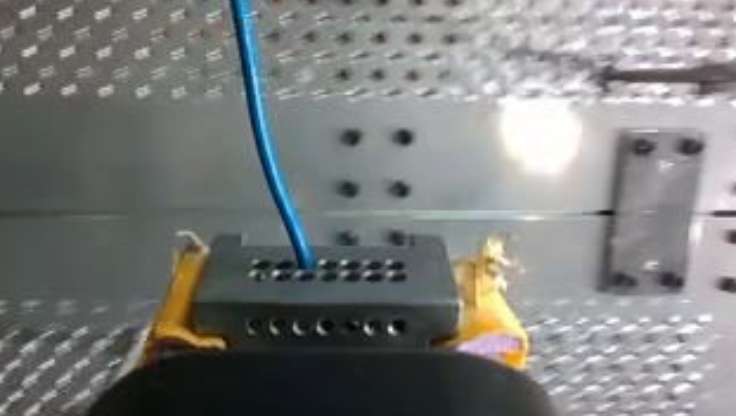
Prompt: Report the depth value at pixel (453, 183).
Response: ~0.425 meters

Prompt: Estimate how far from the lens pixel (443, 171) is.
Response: ~0.423 meters

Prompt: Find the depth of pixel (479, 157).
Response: ~0.424 meters

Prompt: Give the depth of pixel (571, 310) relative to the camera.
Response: ~0.450 meters

